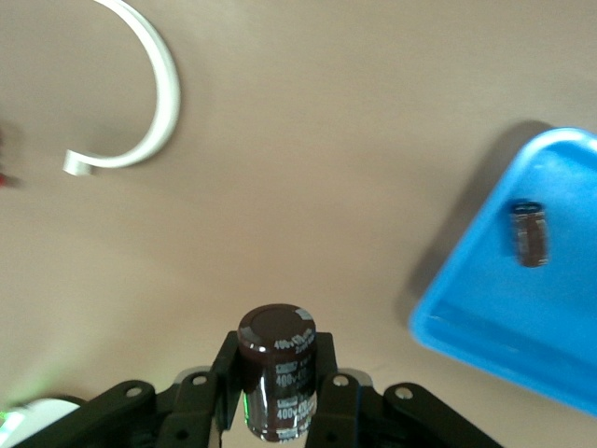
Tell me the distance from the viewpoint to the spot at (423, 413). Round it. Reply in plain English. The spot at (423, 413) sits about 0.10 m away.
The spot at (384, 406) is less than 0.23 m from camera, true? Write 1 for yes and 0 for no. 1
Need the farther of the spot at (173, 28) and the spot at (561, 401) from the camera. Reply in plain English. The spot at (561, 401) is the farther one.
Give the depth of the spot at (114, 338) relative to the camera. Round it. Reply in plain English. 0.50 m from the camera.
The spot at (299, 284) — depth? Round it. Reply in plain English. Approximately 0.43 m.
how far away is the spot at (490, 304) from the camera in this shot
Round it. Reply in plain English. It's 0.41 m away.
